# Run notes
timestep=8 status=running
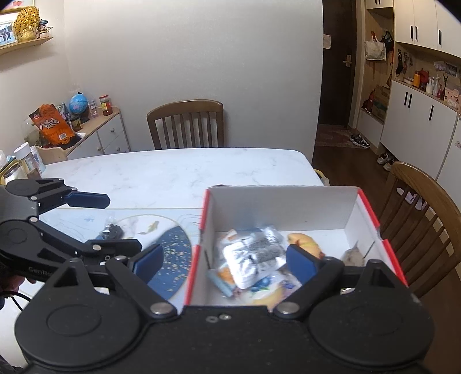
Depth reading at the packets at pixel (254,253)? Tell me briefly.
30.1cm, roughly.
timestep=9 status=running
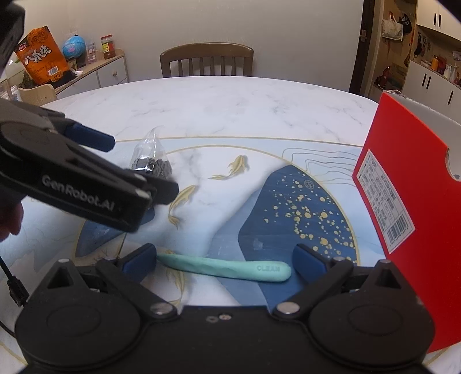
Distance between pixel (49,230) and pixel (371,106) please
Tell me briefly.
About 65.4cm apart.
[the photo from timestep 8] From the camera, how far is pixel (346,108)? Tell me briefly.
About 256.3cm from the camera.
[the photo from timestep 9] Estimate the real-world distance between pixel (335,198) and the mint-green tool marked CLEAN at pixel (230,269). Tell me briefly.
Around 13.0cm, point to point.
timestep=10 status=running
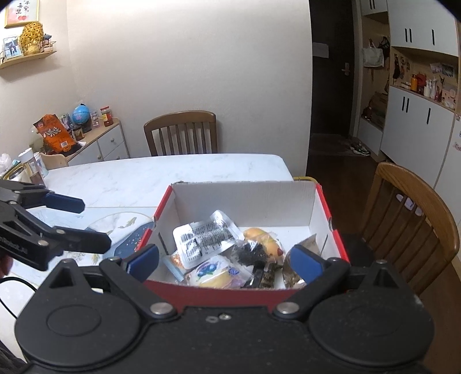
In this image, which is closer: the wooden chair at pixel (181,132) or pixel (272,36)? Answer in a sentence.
Pixel (272,36) is in front.
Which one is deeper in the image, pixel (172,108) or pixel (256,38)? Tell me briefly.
pixel (172,108)
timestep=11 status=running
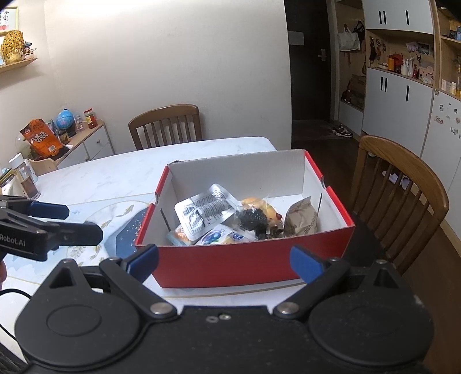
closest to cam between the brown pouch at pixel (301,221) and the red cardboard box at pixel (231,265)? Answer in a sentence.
The red cardboard box is in front.
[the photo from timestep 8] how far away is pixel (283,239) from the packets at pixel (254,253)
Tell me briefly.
6.8cm or so.
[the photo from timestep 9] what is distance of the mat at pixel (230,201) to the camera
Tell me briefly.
Estimated at 19.3cm.
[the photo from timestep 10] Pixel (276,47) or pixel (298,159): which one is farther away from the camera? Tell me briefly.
Farther: pixel (298,159)
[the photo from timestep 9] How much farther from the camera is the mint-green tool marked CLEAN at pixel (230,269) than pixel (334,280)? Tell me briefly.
About 7.1cm.
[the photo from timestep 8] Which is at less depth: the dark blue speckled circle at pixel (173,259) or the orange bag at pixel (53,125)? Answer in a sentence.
The dark blue speckled circle is closest.
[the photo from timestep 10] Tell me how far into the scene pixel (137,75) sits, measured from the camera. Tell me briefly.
About 113.3cm from the camera.
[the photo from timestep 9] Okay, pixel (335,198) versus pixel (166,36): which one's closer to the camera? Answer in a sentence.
Pixel (335,198) sits closer.
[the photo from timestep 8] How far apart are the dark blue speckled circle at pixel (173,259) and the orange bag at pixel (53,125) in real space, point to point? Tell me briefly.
Straight line: 86.7cm.
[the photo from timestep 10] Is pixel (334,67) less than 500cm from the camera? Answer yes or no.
Yes.
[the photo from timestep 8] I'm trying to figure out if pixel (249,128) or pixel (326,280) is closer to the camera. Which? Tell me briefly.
Pixel (326,280), it seems.
